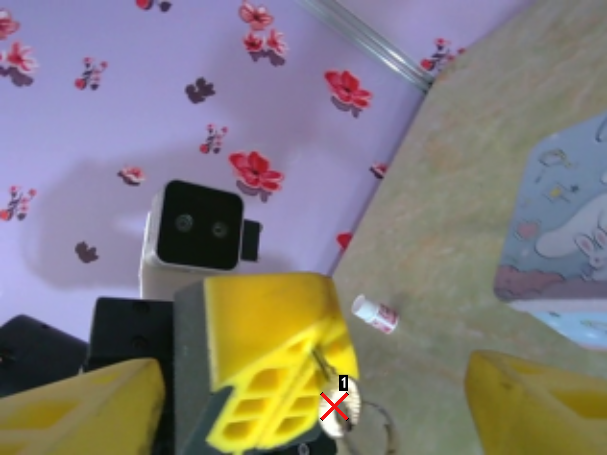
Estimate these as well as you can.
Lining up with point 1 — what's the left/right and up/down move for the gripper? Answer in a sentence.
You'd go 0.005 m to the right and 0.007 m down.
